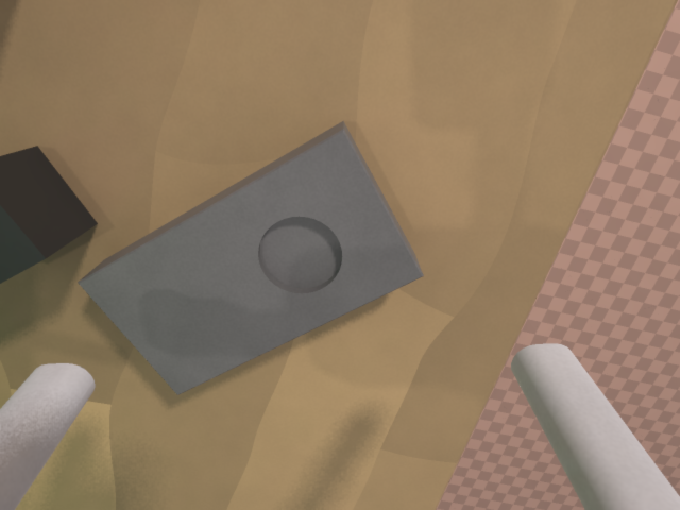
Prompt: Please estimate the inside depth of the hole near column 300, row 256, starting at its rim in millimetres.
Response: 3

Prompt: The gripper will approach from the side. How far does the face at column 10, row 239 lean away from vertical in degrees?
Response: 90

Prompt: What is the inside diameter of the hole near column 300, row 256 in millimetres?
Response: 24

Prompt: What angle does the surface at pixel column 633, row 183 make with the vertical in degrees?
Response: 90

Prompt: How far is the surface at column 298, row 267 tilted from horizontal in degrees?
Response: 0

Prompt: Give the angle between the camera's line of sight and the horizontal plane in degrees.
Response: 67

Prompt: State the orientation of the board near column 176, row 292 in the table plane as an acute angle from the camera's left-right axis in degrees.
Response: 29

